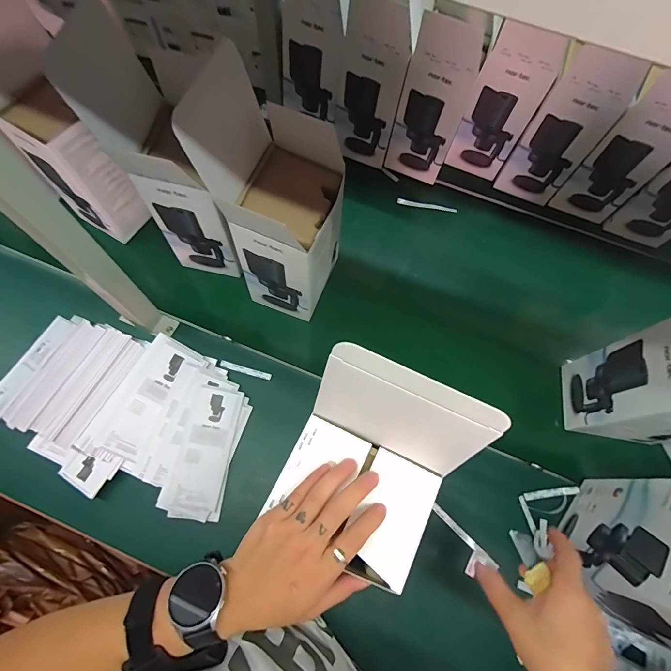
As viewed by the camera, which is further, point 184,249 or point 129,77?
point 184,249

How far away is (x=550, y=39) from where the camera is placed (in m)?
0.565

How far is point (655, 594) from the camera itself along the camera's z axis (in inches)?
14.93

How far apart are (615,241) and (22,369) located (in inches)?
44.57

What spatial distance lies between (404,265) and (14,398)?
0.743 metres

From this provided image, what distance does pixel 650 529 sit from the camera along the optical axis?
0.433m

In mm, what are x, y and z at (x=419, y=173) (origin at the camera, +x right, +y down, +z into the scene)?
(177, -341, 785)

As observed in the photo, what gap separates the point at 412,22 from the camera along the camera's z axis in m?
0.554

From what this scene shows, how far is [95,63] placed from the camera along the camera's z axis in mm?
434

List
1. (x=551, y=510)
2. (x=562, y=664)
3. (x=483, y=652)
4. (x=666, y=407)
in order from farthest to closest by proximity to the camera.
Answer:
1. (x=551, y=510)
2. (x=483, y=652)
3. (x=666, y=407)
4. (x=562, y=664)

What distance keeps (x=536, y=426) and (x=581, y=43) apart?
29.26 inches

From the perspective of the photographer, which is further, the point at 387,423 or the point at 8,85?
the point at 8,85

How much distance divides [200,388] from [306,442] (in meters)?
0.291

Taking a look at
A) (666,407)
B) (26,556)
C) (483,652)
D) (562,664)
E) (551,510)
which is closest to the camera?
(562,664)

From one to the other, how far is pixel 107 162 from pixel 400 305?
0.612 metres

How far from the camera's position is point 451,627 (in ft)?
1.778

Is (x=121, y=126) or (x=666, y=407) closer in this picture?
(x=666, y=407)

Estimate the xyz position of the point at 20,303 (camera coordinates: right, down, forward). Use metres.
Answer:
(-0.852, -0.086, 1.011)

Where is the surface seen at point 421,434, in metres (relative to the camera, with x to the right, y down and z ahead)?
(0.079, 0.090, 0.343)

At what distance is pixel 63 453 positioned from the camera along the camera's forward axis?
58.5 cm

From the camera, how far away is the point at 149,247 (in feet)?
2.584

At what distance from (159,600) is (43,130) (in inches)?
25.97

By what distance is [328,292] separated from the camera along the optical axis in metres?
0.814
